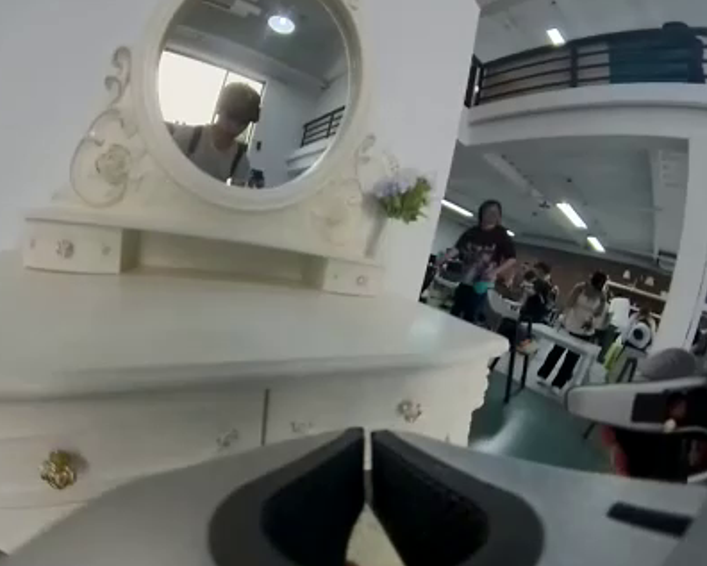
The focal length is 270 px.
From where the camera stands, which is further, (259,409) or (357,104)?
(357,104)

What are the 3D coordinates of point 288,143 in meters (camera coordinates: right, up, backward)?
(-0.153, 0.324, -0.584)

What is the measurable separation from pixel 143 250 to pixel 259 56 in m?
0.485

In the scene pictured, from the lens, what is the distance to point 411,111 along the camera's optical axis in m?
0.725

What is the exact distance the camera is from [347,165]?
2.139 feet

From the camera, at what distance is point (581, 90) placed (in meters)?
1.674

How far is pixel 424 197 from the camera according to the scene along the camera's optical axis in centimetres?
74.1

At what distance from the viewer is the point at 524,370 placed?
2065 millimetres

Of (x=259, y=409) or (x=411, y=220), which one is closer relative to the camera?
(x=259, y=409)

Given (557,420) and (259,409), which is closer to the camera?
(259,409)

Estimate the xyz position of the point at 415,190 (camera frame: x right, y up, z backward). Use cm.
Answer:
(16.8, 25.8, -71.1)

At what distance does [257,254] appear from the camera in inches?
22.29

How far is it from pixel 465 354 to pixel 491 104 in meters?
3.314

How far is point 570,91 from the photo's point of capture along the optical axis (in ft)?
5.782

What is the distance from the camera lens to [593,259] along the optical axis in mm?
4338

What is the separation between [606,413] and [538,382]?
11.625 ft

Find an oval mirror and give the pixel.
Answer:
(256, 81)

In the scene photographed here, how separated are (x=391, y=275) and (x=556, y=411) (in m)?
1.972
